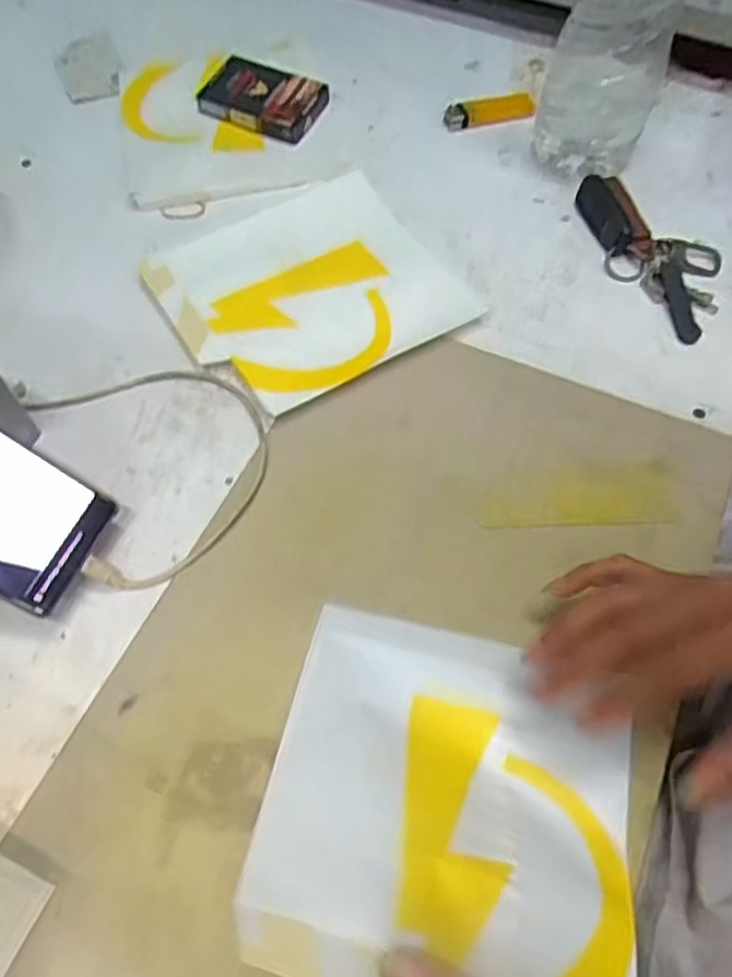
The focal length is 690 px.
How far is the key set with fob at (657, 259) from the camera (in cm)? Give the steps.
Edge pixels: (579, 184), (716, 312)
Actual size ≈ 14.3 cm
Size in pixels = √((716 - 579)² + (312 - 184)²) = 187 px
Depth = focal length × actual size / size in pixels = 690 × 14.3 / 187 = 52.8 cm
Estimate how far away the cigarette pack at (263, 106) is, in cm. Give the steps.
Edge pixels: (205, 83), (319, 117)
Actual size ≈ 10.2 cm
Size in pixels = √((319 - 205)² + (117 - 83)²) = 119 px
Depth = focal length × actual size / size in pixels = 690 × 10.2 / 119 = 59.1 cm
